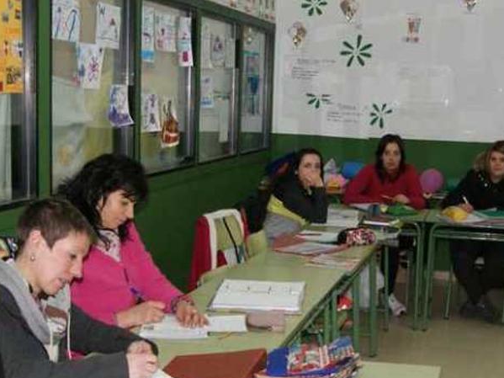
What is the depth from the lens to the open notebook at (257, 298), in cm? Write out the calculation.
Opposite edges: (215, 294), (304, 298)
Real span across the view ≈ 34.9 cm
Span in pixels = √((304 - 215)² + (298 - 294)²) = 89 px
Focal length ≈ 1030 px
Depth = focal length · real span / span in pixels = 1030 · 34.9 / 89 = 403.9 cm
